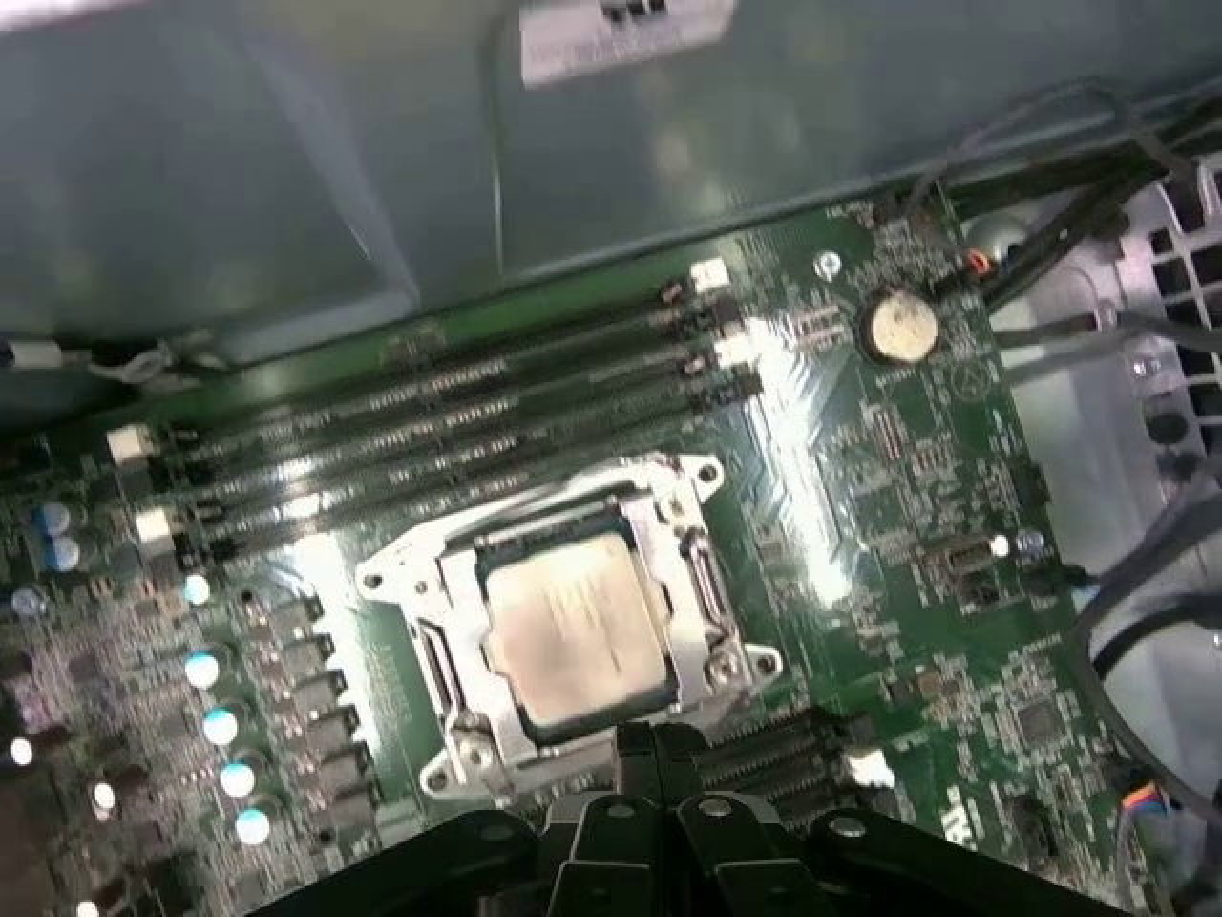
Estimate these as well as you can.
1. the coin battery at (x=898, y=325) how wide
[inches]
roughly 0.9 inches
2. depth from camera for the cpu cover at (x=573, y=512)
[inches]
8.0 inches or so.
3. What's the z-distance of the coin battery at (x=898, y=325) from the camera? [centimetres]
About 21.3 centimetres.
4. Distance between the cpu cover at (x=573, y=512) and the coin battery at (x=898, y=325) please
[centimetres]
10.5 centimetres
